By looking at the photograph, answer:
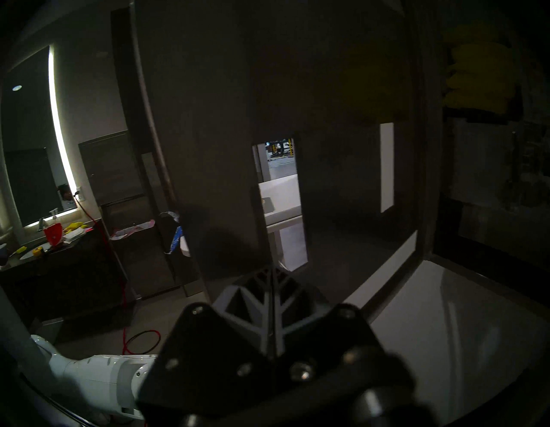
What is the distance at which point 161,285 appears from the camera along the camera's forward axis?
6.381 ft

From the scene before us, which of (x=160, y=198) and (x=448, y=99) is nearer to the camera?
(x=448, y=99)

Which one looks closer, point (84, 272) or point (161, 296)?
point (84, 272)

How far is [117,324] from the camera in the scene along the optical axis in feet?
5.238

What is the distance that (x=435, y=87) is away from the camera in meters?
0.200

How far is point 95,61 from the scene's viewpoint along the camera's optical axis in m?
1.272

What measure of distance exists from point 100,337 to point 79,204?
1137mm

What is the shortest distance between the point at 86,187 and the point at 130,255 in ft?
2.269

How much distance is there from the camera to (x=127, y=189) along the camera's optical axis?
165.9 centimetres

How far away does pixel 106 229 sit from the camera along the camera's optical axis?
64.86 inches

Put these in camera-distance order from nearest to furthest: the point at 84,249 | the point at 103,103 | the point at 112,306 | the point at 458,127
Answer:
the point at 458,127, the point at 84,249, the point at 103,103, the point at 112,306

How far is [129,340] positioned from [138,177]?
1.327m

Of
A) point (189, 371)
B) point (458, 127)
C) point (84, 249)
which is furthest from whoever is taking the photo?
point (84, 249)

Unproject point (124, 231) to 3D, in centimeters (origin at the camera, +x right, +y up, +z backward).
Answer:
(-127.1, -17.5, -169.6)

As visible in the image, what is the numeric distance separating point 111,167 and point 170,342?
2.020 metres

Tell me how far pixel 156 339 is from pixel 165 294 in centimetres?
56.9

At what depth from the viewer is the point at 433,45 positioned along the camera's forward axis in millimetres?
183

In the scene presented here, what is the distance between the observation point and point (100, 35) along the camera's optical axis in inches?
47.40

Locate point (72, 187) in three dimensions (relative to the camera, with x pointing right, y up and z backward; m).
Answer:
(-1.637, 0.196, -1.463)

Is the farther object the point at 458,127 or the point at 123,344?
the point at 123,344

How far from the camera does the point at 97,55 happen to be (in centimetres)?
125.9

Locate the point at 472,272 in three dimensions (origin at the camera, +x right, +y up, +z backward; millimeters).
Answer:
(252, -76, -216)

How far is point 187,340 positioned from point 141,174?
6.119 ft
